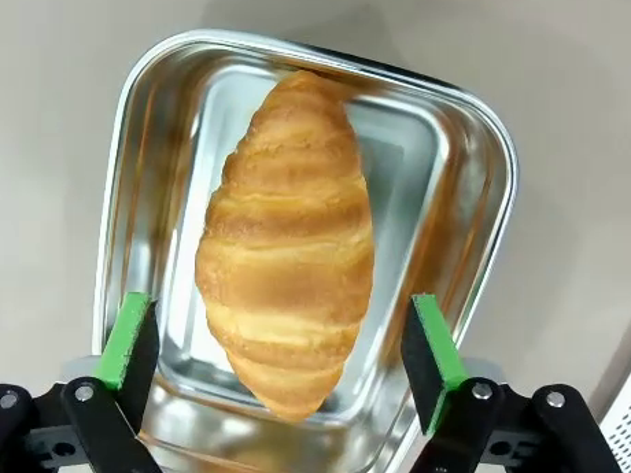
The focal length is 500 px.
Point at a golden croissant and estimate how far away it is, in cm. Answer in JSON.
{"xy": [286, 237], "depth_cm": 16.6}
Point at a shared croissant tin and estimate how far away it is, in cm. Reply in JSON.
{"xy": [469, 183], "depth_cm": 17.1}
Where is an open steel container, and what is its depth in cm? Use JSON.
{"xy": [125, 237], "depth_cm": 17.4}
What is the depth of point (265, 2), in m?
0.19
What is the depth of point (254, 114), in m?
0.18
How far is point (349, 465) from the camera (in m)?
0.20
